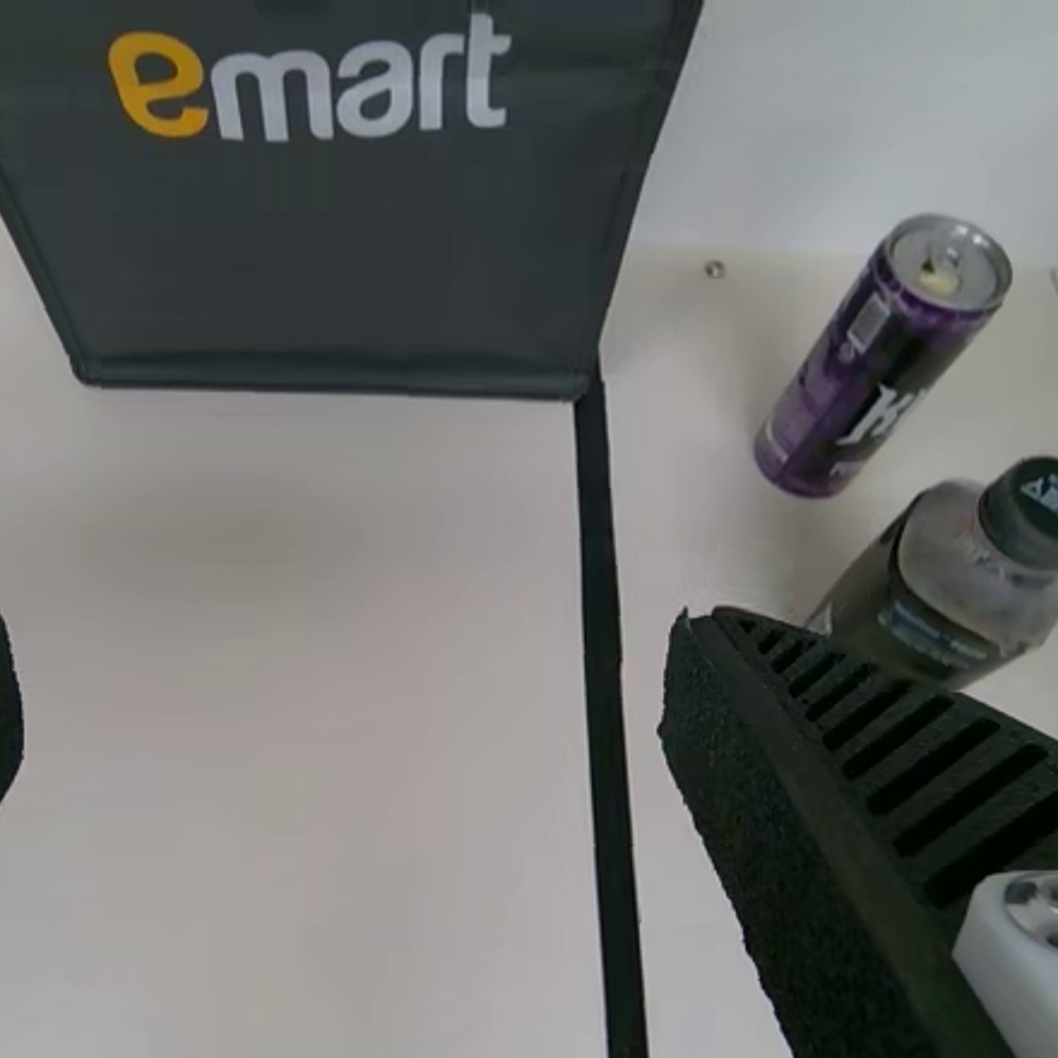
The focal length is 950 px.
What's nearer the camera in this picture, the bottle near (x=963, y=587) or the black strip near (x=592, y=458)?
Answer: the bottle
